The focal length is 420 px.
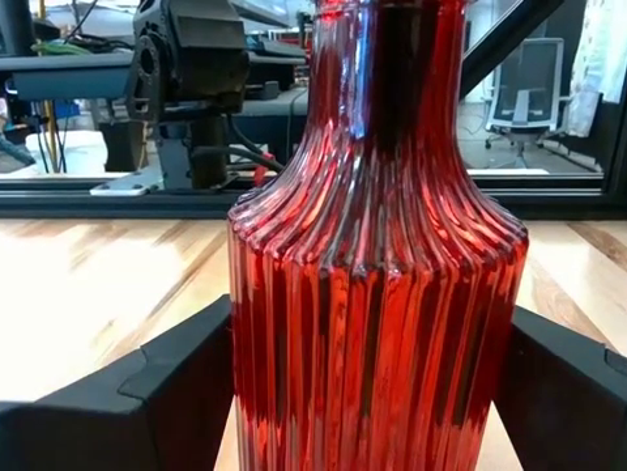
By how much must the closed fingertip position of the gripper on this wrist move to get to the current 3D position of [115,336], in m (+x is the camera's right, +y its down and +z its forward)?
(-0.106, 0.028, 0.092)

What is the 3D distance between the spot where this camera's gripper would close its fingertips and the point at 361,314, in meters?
0.044

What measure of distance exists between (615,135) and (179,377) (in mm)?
361

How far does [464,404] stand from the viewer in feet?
0.255

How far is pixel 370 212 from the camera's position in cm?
6.9

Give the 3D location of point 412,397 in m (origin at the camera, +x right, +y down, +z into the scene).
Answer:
(0.017, 0.028, 0.073)

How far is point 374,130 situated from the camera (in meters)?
0.070

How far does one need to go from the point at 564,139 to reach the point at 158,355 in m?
4.331

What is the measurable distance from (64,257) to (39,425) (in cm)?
29.6

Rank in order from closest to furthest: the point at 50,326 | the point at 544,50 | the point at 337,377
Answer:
the point at 337,377
the point at 50,326
the point at 544,50

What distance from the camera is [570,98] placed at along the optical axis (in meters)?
3.538

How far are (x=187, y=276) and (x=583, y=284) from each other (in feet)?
0.748

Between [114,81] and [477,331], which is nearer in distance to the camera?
[477,331]

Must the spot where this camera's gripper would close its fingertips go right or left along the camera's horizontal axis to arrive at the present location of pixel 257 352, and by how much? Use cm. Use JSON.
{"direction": "left", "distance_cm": 2.2}

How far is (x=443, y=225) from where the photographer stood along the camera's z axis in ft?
0.228

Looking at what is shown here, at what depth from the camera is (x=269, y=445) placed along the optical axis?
0.272 feet

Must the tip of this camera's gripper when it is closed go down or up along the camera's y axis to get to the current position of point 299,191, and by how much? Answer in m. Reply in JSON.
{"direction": "up", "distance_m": 0.028}

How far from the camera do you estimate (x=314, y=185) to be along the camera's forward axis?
74mm

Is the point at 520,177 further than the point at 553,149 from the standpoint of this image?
No

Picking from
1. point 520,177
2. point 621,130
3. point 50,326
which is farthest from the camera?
point 520,177

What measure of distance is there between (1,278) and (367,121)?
287mm

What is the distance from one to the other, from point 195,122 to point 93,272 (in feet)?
0.482

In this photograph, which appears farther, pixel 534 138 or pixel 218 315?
pixel 534 138

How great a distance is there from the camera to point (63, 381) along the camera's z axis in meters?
0.172

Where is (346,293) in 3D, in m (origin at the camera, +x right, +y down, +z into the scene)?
(0.005, 0.009, 0.065)

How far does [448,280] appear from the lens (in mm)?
65

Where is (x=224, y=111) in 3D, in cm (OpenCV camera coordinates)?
(-7.6, -10.5, 36.2)
